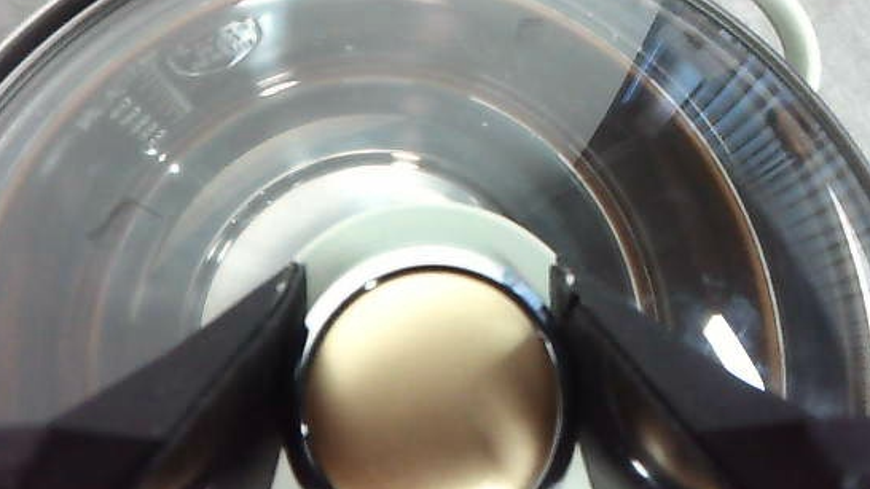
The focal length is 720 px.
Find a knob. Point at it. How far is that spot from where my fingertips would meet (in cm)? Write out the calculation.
Where the fingertips would meet: pixel (427, 285), depth ~ 13.3 cm
Knob: pixel (432, 395), depth ~ 10.4 cm
Forward = object depth - fingertip depth = 10.4 - 13.3 = -2.9 cm
Right of the fingertips ~ 0.1 cm
Down from the fingertips ~ 1.0 cm
Straight-line distance = sqrt(forward**2 + right**2 + down**2) = sqrt((-2.9)**2 + 0.1**2 + 1.0**2) = 3.1 cm
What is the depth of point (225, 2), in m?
0.170
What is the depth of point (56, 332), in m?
0.174
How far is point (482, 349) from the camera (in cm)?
10.6
